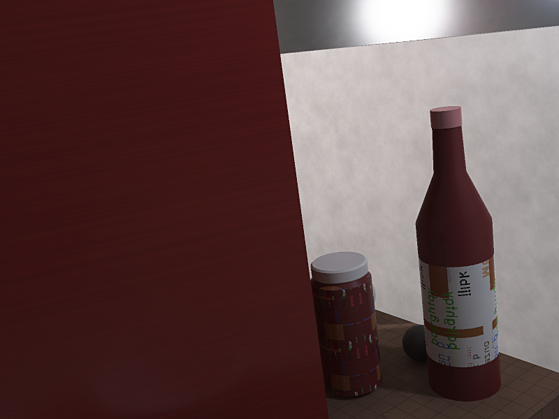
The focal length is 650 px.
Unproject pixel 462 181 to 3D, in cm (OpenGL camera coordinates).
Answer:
(17.9, 2.8, -63.7)

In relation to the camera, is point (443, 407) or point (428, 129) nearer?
point (443, 407)

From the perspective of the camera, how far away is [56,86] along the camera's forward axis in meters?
0.516

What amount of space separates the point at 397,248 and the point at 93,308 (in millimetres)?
834

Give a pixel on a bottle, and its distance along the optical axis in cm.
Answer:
(457, 272), 64.1 cm

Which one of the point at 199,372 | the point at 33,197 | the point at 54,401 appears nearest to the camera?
the point at 33,197

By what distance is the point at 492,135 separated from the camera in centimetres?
105.0

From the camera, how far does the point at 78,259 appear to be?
21.62 inches

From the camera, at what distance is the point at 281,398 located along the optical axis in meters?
0.640

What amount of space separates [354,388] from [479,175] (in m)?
0.527

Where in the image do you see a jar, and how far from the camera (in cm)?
(346, 324), 68.4 cm

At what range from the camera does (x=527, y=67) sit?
0.971 meters

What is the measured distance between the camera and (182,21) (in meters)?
0.537

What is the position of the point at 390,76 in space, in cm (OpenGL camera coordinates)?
(20.3, 24.3, -119.0)

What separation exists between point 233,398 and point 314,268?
0.158 m

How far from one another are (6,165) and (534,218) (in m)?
0.807

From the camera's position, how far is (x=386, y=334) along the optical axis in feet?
2.779

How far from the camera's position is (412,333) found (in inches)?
29.75

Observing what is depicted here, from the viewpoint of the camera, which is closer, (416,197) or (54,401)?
(54,401)

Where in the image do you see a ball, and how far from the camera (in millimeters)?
(415,343), 749 millimeters
